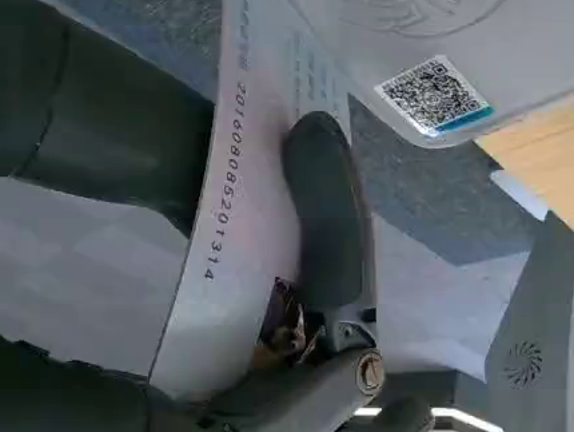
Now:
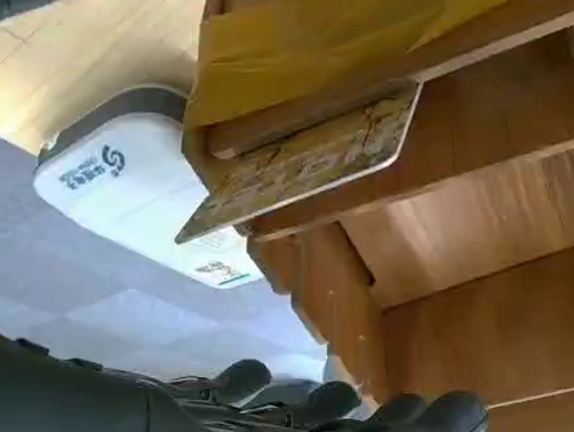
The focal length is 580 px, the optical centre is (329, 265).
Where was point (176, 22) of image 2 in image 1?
out of view
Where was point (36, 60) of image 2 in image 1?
out of view
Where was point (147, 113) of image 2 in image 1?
out of view
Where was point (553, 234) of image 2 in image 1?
out of view
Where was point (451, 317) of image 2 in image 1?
out of view
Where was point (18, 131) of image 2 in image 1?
out of view
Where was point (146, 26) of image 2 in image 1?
out of view
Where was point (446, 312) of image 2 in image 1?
out of view
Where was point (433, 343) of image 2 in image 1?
out of view
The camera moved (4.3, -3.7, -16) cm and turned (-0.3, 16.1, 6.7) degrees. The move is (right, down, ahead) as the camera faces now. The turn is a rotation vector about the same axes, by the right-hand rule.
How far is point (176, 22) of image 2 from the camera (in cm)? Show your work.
Match in image 1: out of view, so can't triangulate
Estimated depth ≈ 20.2 cm
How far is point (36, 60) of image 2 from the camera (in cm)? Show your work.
Match in image 1: out of view, so can't triangulate
Estimated depth ≈ 21.5 cm
